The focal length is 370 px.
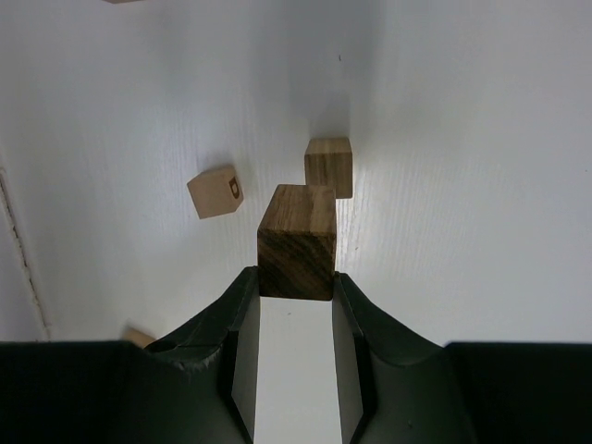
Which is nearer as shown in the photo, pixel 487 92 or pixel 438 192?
pixel 487 92

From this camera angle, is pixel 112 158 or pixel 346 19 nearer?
pixel 346 19

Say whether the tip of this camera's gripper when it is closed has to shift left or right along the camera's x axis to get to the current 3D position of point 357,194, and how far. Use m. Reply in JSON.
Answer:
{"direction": "right", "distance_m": 0.047}

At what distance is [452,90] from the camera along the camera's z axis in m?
0.256

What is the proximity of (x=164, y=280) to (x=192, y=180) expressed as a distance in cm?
11.9

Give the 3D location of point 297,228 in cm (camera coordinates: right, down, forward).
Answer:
(-0.2, 0.1, 13.4)

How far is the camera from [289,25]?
24.7 centimetres

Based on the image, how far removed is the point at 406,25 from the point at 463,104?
6.8 cm

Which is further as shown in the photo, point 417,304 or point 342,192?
point 417,304

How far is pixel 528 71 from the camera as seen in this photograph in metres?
0.248

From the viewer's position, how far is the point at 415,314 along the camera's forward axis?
332mm

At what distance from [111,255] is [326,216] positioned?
0.263 metres

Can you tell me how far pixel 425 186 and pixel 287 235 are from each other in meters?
0.186

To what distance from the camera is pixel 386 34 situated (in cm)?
24.5

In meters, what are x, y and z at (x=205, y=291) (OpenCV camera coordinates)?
(-0.090, 0.061, 0.339)

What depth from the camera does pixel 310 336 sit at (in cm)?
34.9

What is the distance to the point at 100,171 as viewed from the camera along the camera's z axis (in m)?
0.300

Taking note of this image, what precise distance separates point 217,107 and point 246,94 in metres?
0.024

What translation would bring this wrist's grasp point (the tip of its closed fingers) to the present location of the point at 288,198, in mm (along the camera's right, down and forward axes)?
(-4, -34, 15)

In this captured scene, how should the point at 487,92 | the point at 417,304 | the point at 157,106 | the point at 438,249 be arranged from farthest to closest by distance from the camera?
1. the point at 417,304
2. the point at 438,249
3. the point at 157,106
4. the point at 487,92

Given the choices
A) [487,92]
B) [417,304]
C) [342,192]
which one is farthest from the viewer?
[417,304]

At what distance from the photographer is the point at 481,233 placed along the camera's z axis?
11.68 inches

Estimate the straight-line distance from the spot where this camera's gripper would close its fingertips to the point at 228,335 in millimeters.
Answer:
70

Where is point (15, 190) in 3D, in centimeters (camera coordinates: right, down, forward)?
(-24.9, -3.2, 31.2)

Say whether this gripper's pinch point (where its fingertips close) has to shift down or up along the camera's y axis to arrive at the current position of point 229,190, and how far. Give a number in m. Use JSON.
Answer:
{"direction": "up", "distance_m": 0.049}

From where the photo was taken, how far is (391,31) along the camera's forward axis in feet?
0.802

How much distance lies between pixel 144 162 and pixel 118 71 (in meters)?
0.069
